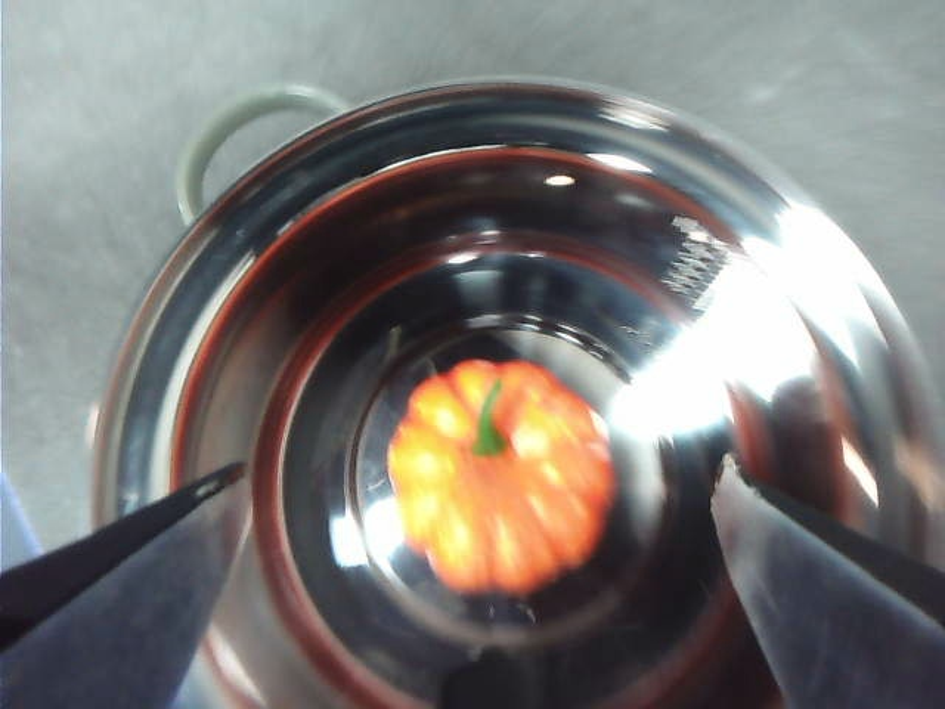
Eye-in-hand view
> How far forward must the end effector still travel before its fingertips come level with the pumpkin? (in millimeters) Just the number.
71
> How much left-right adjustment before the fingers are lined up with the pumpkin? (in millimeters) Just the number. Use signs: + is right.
+5
